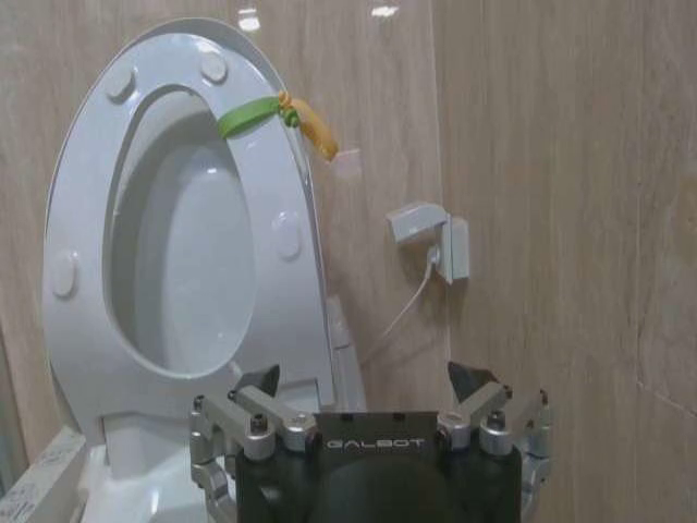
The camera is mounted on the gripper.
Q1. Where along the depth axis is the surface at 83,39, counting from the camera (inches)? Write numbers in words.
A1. Thirty-one inches.

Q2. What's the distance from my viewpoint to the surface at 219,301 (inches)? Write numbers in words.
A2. Twenty-one inches.

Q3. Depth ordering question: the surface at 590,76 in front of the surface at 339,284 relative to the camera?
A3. Yes.

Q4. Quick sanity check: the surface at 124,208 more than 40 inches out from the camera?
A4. No.

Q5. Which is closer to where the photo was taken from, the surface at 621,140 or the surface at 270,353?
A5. The surface at 621,140.

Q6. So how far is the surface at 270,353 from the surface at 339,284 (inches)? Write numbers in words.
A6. Fifteen inches.

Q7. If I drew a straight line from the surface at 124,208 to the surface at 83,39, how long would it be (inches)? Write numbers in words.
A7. Twenty inches.

